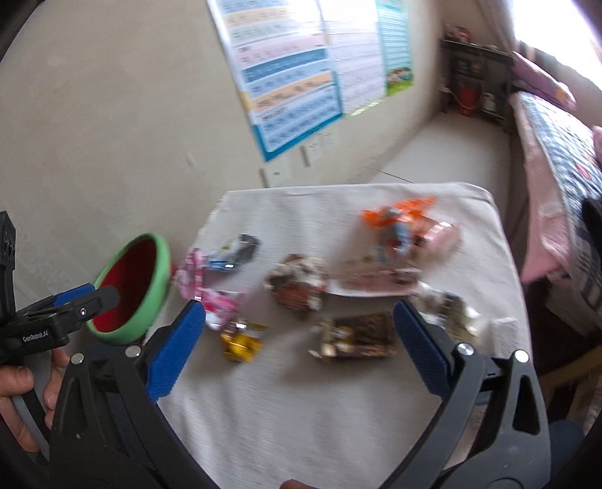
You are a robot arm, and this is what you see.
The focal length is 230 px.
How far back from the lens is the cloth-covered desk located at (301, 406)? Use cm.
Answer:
20 cm.
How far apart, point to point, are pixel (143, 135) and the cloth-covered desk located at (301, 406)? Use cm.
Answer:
56 cm.
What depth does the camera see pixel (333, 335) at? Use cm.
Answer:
23 cm.
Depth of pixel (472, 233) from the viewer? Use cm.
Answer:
28 cm.
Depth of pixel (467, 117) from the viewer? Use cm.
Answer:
148 cm.
